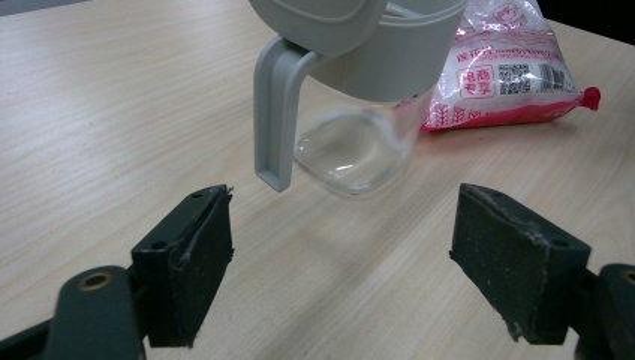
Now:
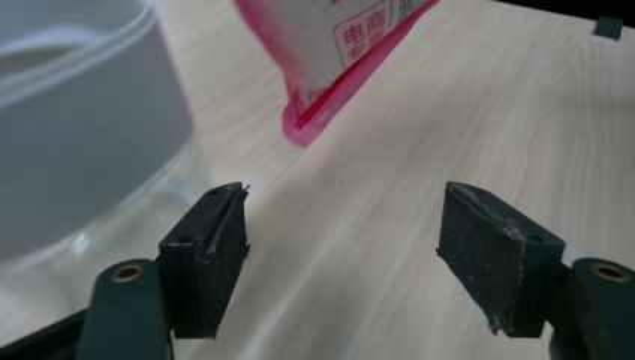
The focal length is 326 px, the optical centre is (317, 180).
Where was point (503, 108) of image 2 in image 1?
[603, 117]
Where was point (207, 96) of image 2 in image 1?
hidden
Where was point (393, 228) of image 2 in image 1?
[520, 175]
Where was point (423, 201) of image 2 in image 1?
[541, 164]
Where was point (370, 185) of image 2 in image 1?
[501, 147]
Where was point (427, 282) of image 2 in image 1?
[548, 209]
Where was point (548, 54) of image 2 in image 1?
out of view
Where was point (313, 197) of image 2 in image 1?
[461, 147]
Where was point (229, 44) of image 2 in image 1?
hidden
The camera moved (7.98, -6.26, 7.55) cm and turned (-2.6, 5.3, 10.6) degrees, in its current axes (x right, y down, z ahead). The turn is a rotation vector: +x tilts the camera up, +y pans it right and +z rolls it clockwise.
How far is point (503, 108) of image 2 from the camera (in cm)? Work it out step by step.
Same point in image 1: (603, 117)
Lens distortion: small
With the camera's turn undone = (603, 117) rotated by (2.6, -5.3, -10.6) degrees = (540, 60)
Shift in y = 60 - 108 = -48 px
Pixels from centre = 60 - 180 = -120 px
Depth = (focal length · move down - pixels from centre · move ahead) / shift = (326 · (-6.26) - (-120) · 7.55) / (-48) = (-2040.76 - (-906)) / (-48) = -1134.76 / (-48) = 23.6 cm
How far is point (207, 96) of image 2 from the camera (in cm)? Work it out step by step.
Same point in image 1: hidden, so can't triangulate
Depth ≈ 23.4 cm
